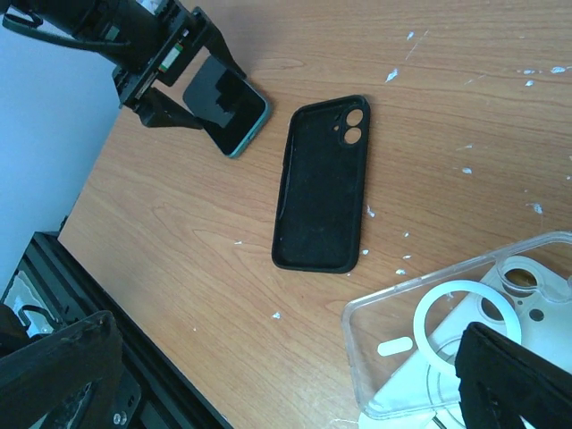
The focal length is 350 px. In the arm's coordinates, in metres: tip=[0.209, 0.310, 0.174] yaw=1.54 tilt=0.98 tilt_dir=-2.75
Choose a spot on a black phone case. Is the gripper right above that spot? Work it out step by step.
Black phone case: pixel (320, 198)
Where the gripper would land: (420, 341)
Offset right in the picture ≈ -0.070 m
Offset up in the picture ≈ 0.115 m
Picture right, in the arm's axes = (cos(yaw), sin(yaw)) = (cos(1.54), sin(1.54)) = (0.031, 1.000)
Picture up, in the arm's axes = (-sin(yaw), cos(yaw)) = (-1.000, 0.031)
Move = offset right × picture right + offset up × picture up = -0.070 × (0.031, 1.000) + 0.115 × (-1.000, 0.031) = (-0.117, -0.066) m
New position = tip + move = (0.209, 0.310) + (-0.117, -0.066) = (0.092, 0.244) m
Distance to move = √((-0.117)² + (-0.066)²) = 0.134 m
Lined up (within 0.02 m)? 0.134 ≥ 0.02, so no
